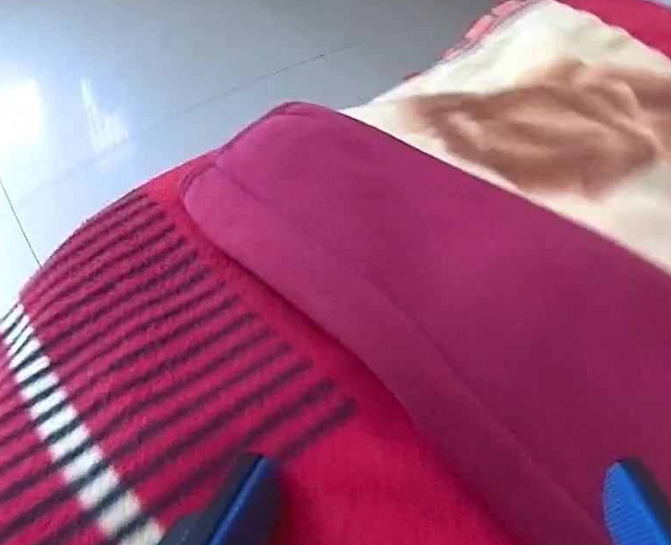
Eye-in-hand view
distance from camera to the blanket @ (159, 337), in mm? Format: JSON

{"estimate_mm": 129}

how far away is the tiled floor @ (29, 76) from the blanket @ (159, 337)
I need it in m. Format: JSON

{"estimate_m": 0.892}

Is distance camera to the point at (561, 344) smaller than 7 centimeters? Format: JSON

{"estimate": false}

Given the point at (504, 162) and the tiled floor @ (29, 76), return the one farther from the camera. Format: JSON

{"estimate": "tiled floor @ (29, 76)"}

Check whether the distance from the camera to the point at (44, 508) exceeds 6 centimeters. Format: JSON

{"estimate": true}

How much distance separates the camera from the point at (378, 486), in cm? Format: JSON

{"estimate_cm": 11.2}

